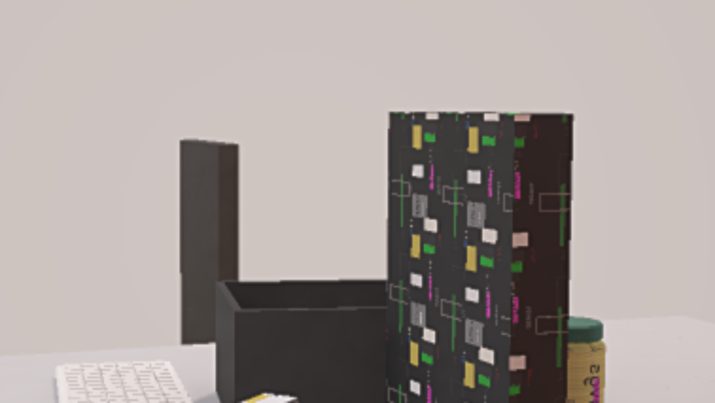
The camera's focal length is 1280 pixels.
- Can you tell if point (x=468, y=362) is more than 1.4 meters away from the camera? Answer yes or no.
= no
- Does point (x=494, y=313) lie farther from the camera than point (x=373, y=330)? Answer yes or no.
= no
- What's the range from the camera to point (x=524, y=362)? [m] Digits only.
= 0.970
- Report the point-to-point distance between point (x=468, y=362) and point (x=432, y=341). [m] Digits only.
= 0.060
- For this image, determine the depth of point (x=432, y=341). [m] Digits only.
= 1.073
